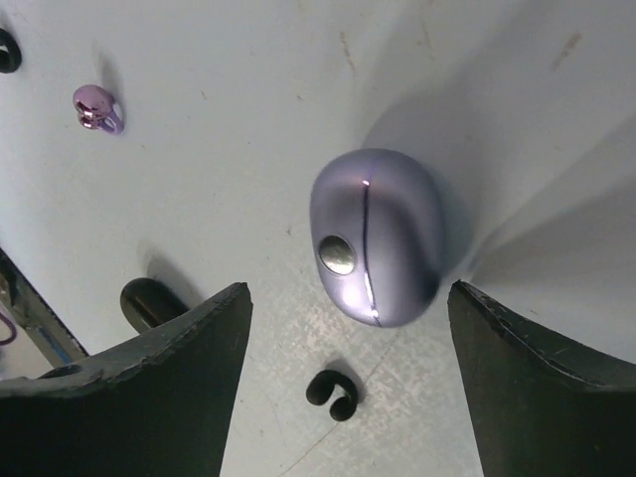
The distance from the camera to the black earbud at (328, 378) is 211 mm.
The left/right gap between the gripper fingers and the lilac earbud at (94, 101) measures 133 mm to the left.
Counting only the direction the gripper points, the lilac earbud at (94, 101) is ahead of the jaw tips by 114 mm.
